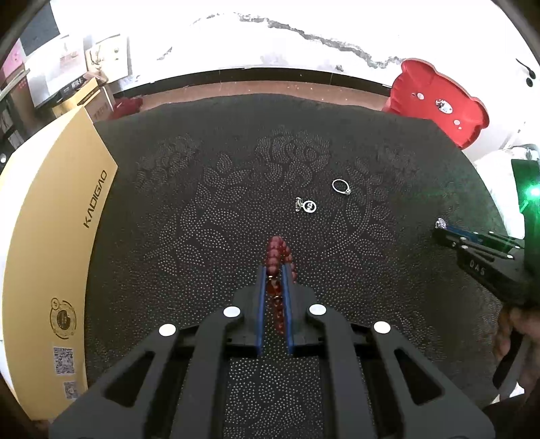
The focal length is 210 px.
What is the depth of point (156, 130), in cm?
25.9
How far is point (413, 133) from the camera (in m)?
0.296
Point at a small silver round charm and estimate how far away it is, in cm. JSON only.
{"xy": [307, 206], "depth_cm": 20.2}
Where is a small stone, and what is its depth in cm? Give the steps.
Position in the image: (341, 186)
Opposite edges: (331, 183), (351, 189)
Size in pixels = √((351 - 331)² + (189 - 183)²) = 21 px
Real size ≈ 2.3 cm
Distance = focal length · real size / size in pixels = 210 · 2.3 / 21 = 23.0 cm
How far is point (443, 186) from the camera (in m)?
0.234
